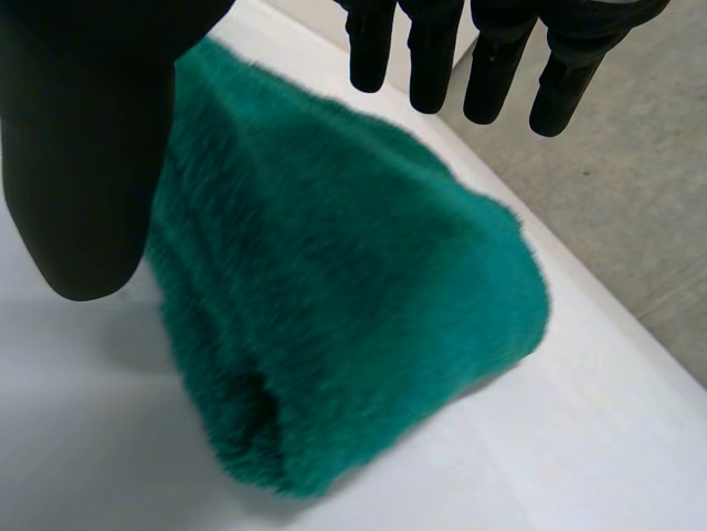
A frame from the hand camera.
**closest to cam between point [402, 482] and point [524, 361]?
A: point [402, 482]
B: point [524, 361]**
A

**Would you say point [54, 465] or point [73, 352] is farther from the camera?
A: point [73, 352]
B: point [54, 465]**
A

**Point [113, 345] — depth?
A: 2.7 inches
B: 4.9 inches**
B

**Is point [535, 453] in front of point [563, 250], as seen from the camera?
A: Yes
B: No**
A

